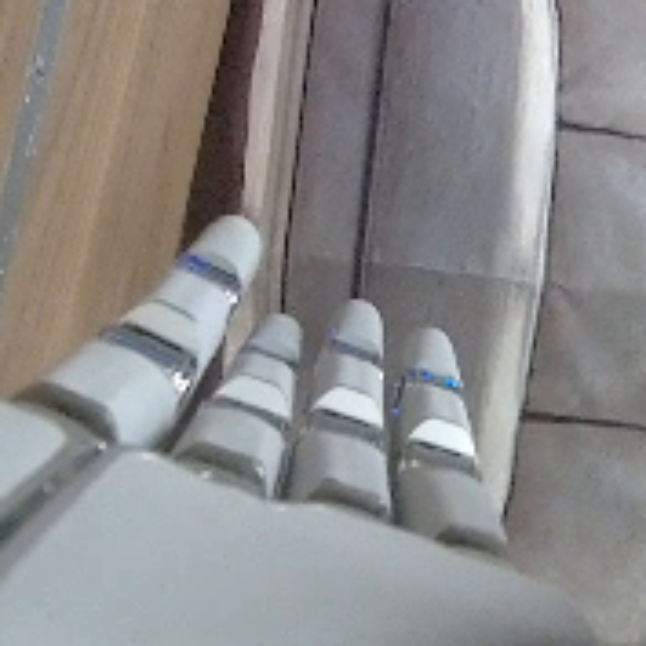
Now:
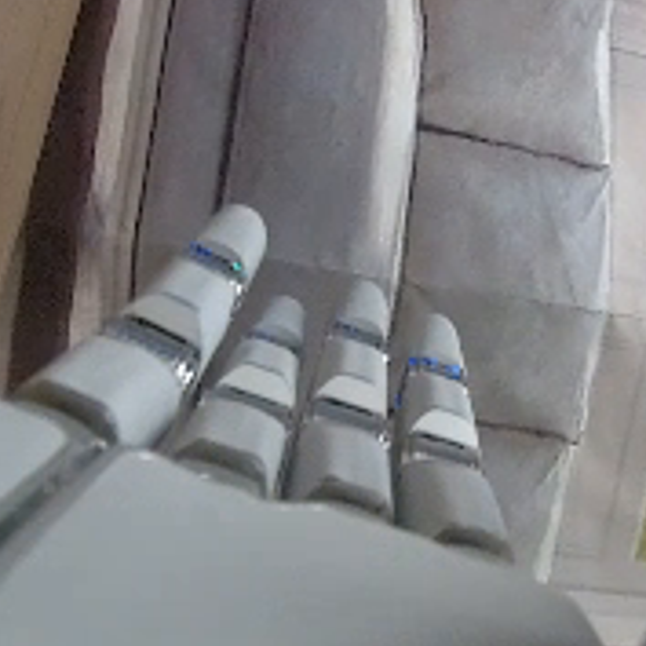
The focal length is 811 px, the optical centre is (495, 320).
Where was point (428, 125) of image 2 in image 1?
[569, 124]
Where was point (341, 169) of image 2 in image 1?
[483, 173]
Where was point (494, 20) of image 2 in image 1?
[630, 10]
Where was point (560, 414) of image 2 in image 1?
out of view
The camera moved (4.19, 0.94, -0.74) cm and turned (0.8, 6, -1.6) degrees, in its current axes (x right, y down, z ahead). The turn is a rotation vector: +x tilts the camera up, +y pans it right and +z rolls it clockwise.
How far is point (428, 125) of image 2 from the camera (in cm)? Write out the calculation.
In image 1: (569, 124)
Lens distortion: small, but non-square pixels can throw off triangulation
Estimated depth ≈ 56.5 cm
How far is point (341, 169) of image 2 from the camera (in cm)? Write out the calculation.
In image 1: (483, 173)
Lens distortion: small, but non-square pixels can throw off triangulation
Estimated depth ≈ 54.7 cm
